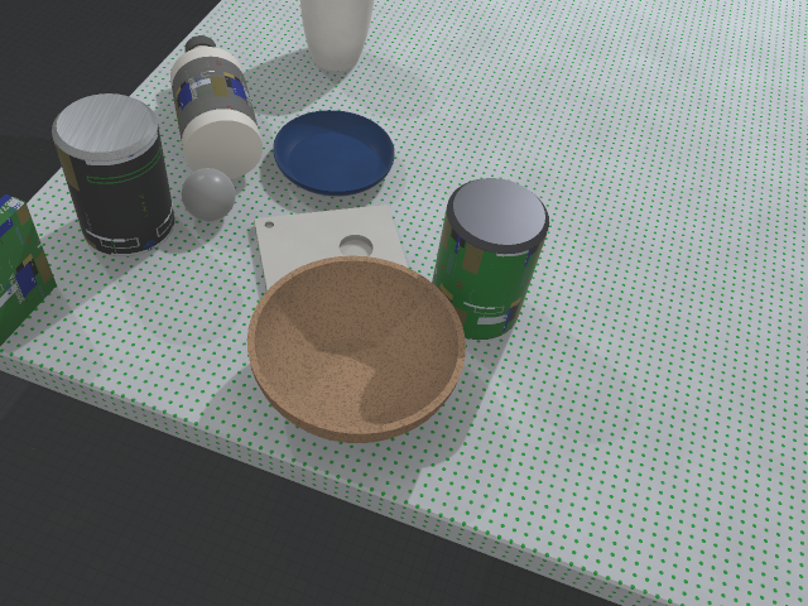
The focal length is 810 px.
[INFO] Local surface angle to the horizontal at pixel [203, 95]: 16 deg
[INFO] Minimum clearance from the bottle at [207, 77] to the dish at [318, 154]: 1.3 centimetres
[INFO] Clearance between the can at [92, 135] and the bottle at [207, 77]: 3.0 centimetres
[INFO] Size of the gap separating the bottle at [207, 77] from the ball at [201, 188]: 1.6 centimetres
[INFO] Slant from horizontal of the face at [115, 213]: 90 deg
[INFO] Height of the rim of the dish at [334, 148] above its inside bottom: 1.6 centimetres
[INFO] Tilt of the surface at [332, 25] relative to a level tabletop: 85 deg
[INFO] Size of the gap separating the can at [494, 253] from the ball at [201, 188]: 17.9 centimetres
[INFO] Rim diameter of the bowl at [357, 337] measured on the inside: 14.1 centimetres
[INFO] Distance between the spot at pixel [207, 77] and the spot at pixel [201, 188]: 11.3 centimetres
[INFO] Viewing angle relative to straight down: 39 deg
